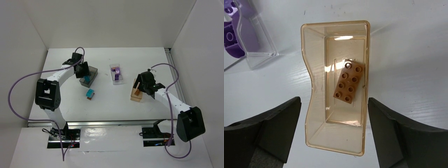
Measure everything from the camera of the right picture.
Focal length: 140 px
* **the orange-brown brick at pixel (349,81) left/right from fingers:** right by 2.1 centimeters
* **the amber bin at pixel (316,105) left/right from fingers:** left by 3.6 centimeters
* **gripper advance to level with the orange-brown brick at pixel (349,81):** 5.5 centimeters
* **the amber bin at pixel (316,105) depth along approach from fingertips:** 4.7 centimeters
